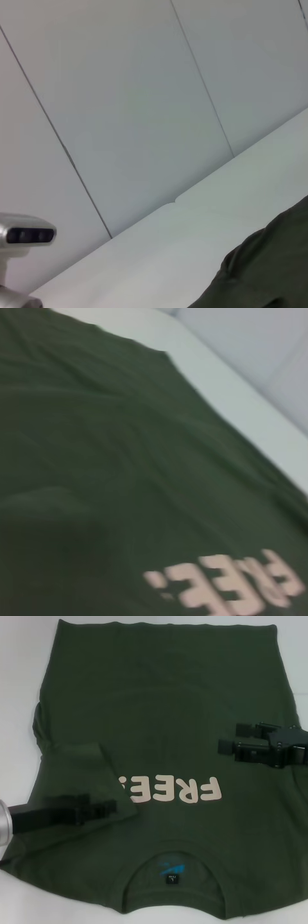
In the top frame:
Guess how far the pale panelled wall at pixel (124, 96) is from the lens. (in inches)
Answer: Approximately 35.3 inches.
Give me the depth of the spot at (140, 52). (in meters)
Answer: Approximately 0.909 meters.
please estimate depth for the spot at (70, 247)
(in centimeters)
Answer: Approximately 85.9 centimeters.
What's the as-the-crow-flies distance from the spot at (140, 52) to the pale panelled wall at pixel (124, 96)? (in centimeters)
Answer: Approximately 11.0 centimeters.
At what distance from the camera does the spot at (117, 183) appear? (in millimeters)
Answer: Approximately 902 millimeters.
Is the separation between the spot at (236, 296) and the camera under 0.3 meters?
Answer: No.
